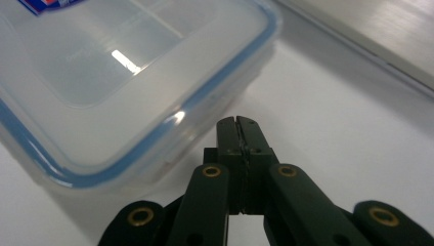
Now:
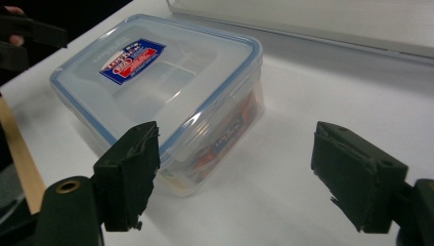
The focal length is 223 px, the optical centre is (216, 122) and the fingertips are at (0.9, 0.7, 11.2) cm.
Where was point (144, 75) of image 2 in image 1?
[88, 11]
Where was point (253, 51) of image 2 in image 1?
[269, 26]
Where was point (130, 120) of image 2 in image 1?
[58, 95]
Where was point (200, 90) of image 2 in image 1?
[188, 68]
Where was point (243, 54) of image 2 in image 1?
[254, 25]
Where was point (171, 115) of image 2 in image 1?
[137, 101]
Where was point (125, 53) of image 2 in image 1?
out of view
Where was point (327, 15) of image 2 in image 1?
out of view
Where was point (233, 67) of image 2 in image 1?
[241, 42]
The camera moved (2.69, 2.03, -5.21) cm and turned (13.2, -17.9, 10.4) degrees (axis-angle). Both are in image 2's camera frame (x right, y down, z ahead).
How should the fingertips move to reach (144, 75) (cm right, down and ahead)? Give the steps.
Same point in image 1: (88, 11)
Lens distortion: small
Corrected for the turn = (88, 11) rotated by (-13.2, 17.9, -10.4) degrees = (164, 93)
Parallax in x = 164 - 144 = 20 px
Pixels from centre = 164 - 216 = -52 px
Depth = (focal length * move right - pixels from centre * move ahead) / parallax = (223 * 2.69 - (-52) * (-5.21)) / 20 = (599.87 - 270.92) / 20 = 328.95 / 20 = 16.4 cm
Right of the camera = (x - centre x) * depth / focal length = (144 - 216) * 16.4 / 223 = -5.3 cm
Down from the camera = (y - centre y) * depth / focal length = (75 - 122) * 16.4 / 223 = -3.5 cm
From the fingertips = (right, down, depth) - fingertips = (-5.3, -3.5, 16.4) - (0.9, 0.7, 11.2) = (-6.2, -4.2, 5.2) cm
If I closed now, would that point be between the fingertips? no
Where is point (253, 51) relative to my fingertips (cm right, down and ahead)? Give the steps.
Same point in image 1: (269, 26)
Lens distortion: small
Corrected for the turn = (269, 26) rotated by (-13.2, 17.9, -10.4) degrees = (328, 60)
Parallax in x = 328 - 253 = 75 px
Pixels from centre = 328 - 216 = 112 px
Depth = (focal length * move right - pixels from centre * move ahead) / parallax = (223 * 2.69 - 112 * (-5.21)) / 75 = (599.87 - (-583.52)) / 75 = 1183.39 / 75 = 15.8 cm
Right of the camera = (x - centre x) * depth / focal length = (253 - 216) * 15.8 / 223 = 2.6 cm
Down from the camera = (y - centre y) * depth / focal length = (51 - 122) * 15.8 / 223 = -5.0 cm
From the fingertips = (right, down, depth) - fingertips = (2.6, -5.0, 15.8) - (0.9, 0.7, 11.2) = (1.7, -5.7, 4.6) cm
If I closed now, would that point be between the fingertips? no
